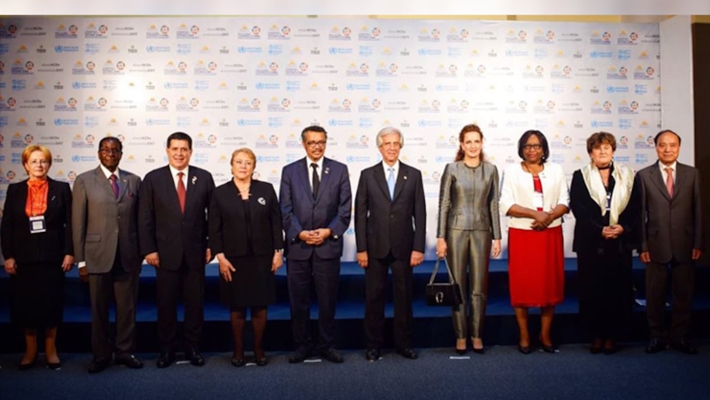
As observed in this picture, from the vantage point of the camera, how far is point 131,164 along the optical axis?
255 inches

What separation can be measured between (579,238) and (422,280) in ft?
4.88

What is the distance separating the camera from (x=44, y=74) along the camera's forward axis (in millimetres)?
6390

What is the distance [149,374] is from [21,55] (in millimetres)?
3999

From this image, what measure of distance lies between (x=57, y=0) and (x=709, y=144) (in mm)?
6268

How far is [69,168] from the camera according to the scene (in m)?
6.44

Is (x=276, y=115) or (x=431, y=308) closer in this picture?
(x=431, y=308)

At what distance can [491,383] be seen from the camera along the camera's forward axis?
394 cm

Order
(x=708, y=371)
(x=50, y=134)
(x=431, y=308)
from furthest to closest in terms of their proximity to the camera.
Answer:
(x=50, y=134)
(x=431, y=308)
(x=708, y=371)

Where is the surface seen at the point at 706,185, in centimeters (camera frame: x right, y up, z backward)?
(362, 14, -637)

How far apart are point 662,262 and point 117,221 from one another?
395cm

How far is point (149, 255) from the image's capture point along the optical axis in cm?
429

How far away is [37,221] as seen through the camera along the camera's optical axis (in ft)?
13.9

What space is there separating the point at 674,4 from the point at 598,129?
167 inches

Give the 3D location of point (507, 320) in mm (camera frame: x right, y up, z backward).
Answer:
(1211, -954, -4907)

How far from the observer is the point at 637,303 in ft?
17.3

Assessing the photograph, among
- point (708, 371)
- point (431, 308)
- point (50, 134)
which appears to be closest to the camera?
point (708, 371)

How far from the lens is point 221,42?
21.2 ft

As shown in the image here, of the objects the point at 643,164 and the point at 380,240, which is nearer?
the point at 380,240

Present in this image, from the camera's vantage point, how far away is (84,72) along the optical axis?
21.1 feet

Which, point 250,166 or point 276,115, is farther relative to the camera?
point 276,115

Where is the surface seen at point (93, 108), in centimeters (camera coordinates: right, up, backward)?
(-271, 95, -643)

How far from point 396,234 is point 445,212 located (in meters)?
0.44
